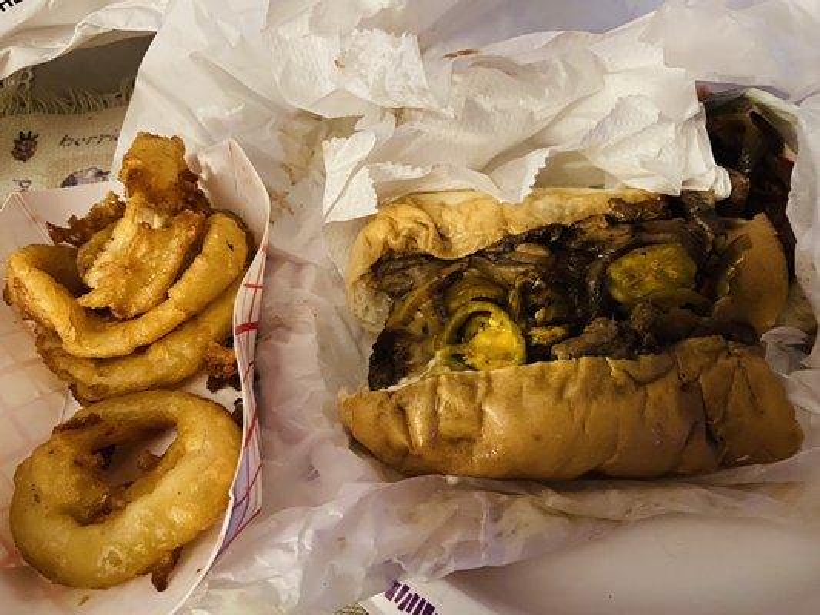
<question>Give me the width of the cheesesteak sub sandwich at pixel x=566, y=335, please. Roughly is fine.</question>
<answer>Around 106 millimeters</answer>
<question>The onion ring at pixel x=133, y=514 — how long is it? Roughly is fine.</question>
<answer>Around 92 millimeters</answer>
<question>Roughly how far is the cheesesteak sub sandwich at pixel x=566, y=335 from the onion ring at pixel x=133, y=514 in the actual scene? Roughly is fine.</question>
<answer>Around 173 millimeters</answer>
